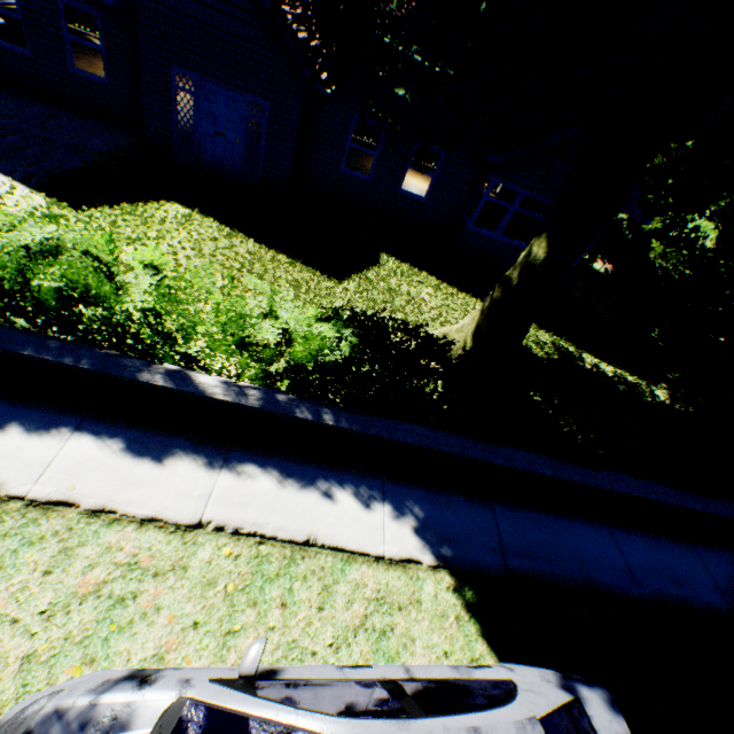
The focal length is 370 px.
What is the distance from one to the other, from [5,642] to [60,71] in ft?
47.0

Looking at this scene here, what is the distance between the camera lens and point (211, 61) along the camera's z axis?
30.7 feet

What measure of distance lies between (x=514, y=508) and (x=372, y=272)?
6.67m

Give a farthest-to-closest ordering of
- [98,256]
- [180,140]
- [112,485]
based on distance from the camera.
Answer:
[180,140] > [98,256] > [112,485]

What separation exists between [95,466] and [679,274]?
1529 cm

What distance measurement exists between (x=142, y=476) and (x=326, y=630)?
272cm

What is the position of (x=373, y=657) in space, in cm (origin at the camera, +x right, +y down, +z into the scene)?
(7, 304, 383)

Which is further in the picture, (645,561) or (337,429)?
(645,561)

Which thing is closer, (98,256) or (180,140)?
(98,256)

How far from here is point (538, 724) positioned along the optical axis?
260 centimetres

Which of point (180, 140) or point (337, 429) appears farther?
point (180, 140)

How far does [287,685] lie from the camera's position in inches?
103

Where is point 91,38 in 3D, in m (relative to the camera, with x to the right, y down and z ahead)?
(-12.76, -15.21, 16.98)

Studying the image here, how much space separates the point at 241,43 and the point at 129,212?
519 centimetres

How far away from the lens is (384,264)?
10461mm

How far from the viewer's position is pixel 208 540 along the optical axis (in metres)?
4.10

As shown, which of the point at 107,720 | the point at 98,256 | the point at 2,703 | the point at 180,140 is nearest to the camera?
the point at 107,720

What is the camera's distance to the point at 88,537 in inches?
149

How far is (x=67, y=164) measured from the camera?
8797mm

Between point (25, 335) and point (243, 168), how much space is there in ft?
28.9

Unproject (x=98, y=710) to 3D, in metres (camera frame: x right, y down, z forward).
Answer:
(-1.73, 2.21, 2.36)

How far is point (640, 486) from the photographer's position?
596cm

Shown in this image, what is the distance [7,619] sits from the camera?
3189mm
